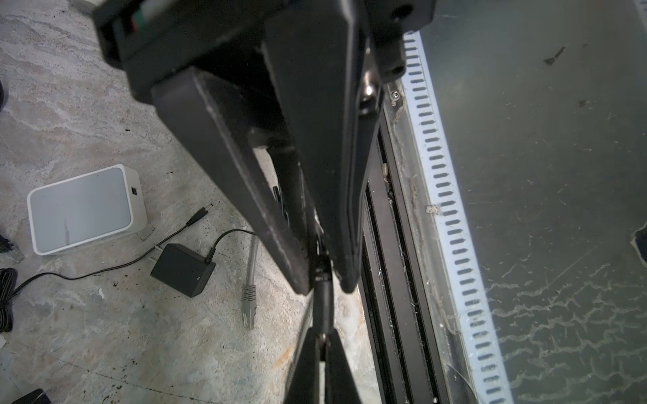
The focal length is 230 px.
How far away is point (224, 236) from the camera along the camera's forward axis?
0.869 ft

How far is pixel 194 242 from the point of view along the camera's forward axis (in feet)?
0.861

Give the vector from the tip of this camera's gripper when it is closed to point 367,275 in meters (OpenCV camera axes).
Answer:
(0.058, 0.024, 0.172)

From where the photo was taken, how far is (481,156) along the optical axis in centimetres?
28.6

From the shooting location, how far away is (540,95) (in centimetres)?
30.0

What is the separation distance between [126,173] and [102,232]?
64 millimetres

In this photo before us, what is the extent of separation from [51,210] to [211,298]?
189mm

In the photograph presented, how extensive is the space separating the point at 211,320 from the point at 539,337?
370 mm

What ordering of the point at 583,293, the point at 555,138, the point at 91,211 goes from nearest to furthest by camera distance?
the point at 91,211 → the point at 583,293 → the point at 555,138

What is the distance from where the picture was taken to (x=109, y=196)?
245 millimetres

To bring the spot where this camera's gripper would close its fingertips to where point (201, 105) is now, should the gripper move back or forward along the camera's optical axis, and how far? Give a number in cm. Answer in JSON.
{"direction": "back", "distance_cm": 3.3}

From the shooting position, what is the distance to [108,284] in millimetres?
254

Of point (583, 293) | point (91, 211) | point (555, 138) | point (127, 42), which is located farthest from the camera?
point (555, 138)

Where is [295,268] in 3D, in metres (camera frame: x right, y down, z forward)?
(-0.009, 0.020, 0.082)

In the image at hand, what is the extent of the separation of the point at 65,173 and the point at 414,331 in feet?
1.452

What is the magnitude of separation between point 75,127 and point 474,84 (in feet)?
1.659

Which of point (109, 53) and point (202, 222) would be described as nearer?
point (109, 53)

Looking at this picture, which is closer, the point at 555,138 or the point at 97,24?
the point at 97,24

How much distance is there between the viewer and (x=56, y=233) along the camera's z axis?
0.782 ft

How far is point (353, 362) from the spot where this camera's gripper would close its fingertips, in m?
0.195

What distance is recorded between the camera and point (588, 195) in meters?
0.284

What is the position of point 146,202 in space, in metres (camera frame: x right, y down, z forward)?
(-0.203, -0.006, 0.267)

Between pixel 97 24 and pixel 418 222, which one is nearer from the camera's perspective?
pixel 97 24

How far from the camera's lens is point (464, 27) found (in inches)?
12.17

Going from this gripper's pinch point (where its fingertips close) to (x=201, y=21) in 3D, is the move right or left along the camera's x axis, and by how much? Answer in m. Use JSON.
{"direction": "left", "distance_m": 0.028}

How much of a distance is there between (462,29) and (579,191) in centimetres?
24.7

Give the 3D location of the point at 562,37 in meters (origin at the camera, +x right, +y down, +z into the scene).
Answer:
(0.336, -0.220, 0.313)
